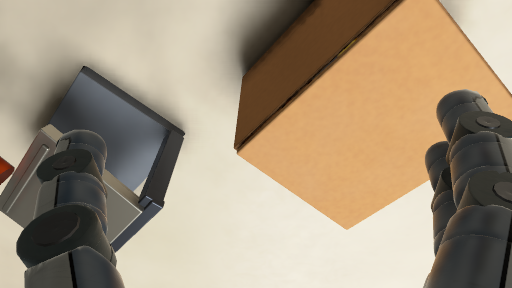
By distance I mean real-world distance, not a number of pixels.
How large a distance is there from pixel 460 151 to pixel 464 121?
0.035ft

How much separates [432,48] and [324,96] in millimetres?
76

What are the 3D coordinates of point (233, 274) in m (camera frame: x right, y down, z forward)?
(-0.042, 0.246, 0.641)

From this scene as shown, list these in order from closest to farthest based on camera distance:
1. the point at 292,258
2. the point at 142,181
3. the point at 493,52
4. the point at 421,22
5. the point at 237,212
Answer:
the point at 421,22 < the point at 493,52 < the point at 142,181 < the point at 237,212 < the point at 292,258

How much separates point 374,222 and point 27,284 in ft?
1.777

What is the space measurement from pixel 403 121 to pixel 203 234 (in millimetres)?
410

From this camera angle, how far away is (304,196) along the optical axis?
309 millimetres

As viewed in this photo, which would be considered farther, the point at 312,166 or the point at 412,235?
the point at 412,235

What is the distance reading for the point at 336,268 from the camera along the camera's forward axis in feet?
2.043

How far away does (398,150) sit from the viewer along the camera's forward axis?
0.276 metres

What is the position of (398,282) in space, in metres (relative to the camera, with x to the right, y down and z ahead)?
(0.270, 0.263, 0.645)

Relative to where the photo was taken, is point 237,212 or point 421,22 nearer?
point 421,22

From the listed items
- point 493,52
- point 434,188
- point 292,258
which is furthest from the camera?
point 292,258

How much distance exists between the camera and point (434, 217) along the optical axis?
96mm

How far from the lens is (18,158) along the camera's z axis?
0.484 metres

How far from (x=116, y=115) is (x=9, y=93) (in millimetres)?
138

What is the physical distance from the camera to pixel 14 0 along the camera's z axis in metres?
0.356

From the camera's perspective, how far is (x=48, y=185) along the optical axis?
9.3 centimetres

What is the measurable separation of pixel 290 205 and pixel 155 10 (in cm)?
33.1

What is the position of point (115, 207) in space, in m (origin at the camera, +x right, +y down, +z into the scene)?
(-0.140, 0.063, 0.340)

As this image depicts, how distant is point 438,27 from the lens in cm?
21.7

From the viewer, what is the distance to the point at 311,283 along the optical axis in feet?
2.143

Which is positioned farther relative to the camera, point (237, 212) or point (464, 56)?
point (237, 212)
